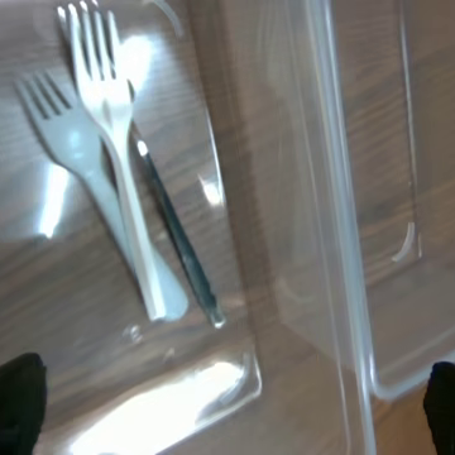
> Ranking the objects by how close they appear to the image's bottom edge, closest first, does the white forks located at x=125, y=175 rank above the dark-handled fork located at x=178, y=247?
no
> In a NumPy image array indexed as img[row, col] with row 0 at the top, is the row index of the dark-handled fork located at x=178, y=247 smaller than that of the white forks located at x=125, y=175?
no
